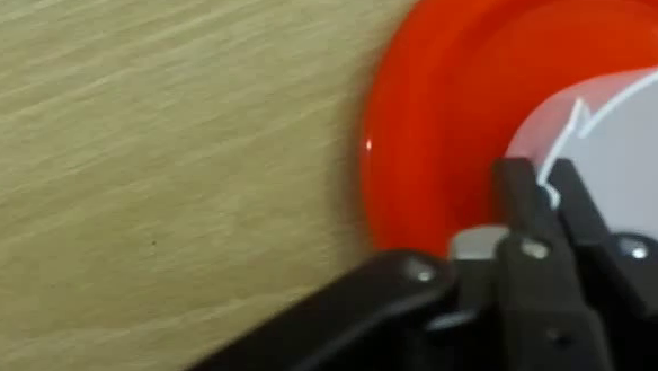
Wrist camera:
Question: What's the distance from my viewpoint to the red coaster @ (448, 78)? Round it. Say it as you would aloud.
Answer: twenty-three centimetres

Question: What's the distance from my viewpoint to the spot at pixel (336, 8)? Round it. Say it as you would aloud.
Answer: twenty-four centimetres

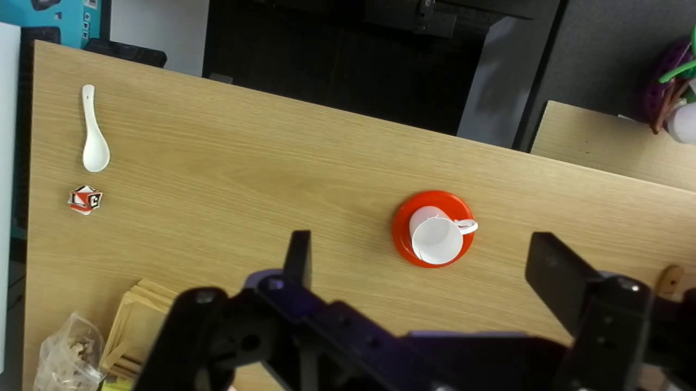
Question: What's the distance from my viewpoint to the mug @ (438, 241)? Round it. Say it as you would aloud.
Answer: fifty-nine centimetres

Question: What's the distance from my viewpoint to the teal box @ (65, 30)? Round it. Say it as you would aloud.
Answer: sixty-eight centimetres

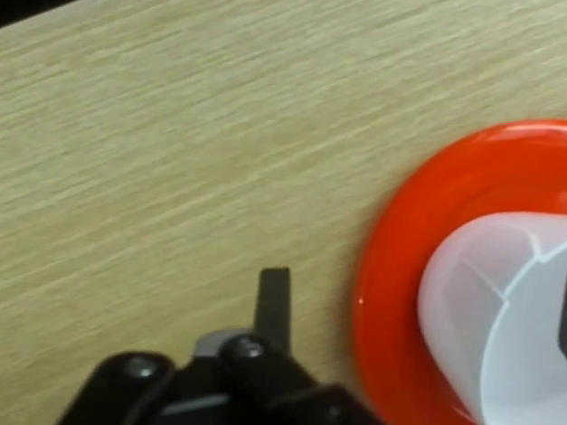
Question: What's the distance from my viewpoint to the spot at pixel (345, 141)? Round it. Say it as you would aloud.
Answer: twenty-three centimetres

Question: What's the distance from my viewpoint to the mug @ (460, 284)? Round it. Say it as you would aloud.
Answer: nineteen centimetres

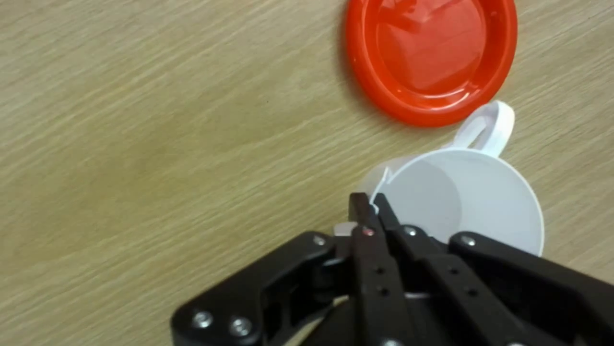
Question: What's the distance from my viewpoint to the mug @ (499, 202)? Round it. Say it as you would aloud.
Answer: eighteen centimetres

Question: What's the distance from my viewpoint to the spot at pixel (289, 224)? Round it. Say it as you would aloud.
Answer: twenty-six centimetres

